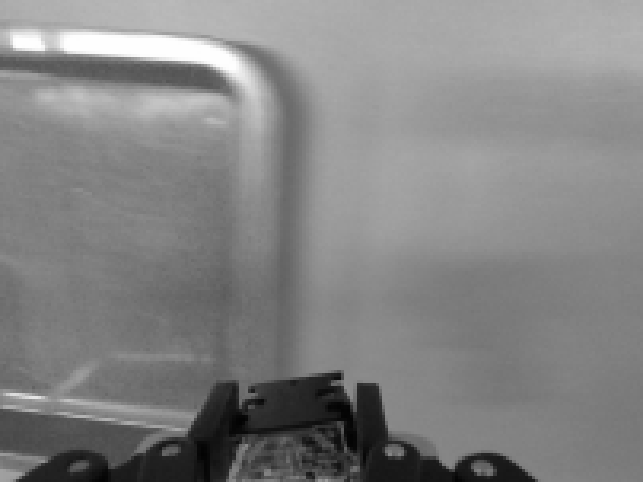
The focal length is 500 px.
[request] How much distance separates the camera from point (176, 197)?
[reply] roughly 27.7 cm
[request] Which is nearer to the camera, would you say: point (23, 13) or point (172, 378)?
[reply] point (23, 13)
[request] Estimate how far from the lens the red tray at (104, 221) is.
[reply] roughly 28.6 cm
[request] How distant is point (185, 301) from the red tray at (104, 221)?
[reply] roughly 6.5 cm
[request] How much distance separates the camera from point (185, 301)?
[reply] roughly 29.7 cm
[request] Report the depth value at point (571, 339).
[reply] roughly 28.4 cm
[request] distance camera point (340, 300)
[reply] roughly 28.9 cm
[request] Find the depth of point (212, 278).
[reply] roughly 29.0 cm
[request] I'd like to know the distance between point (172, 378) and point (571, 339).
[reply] roughly 24.2 cm
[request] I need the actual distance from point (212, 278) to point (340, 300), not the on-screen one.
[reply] roughly 7.5 cm
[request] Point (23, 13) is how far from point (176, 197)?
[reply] roughly 12.0 cm
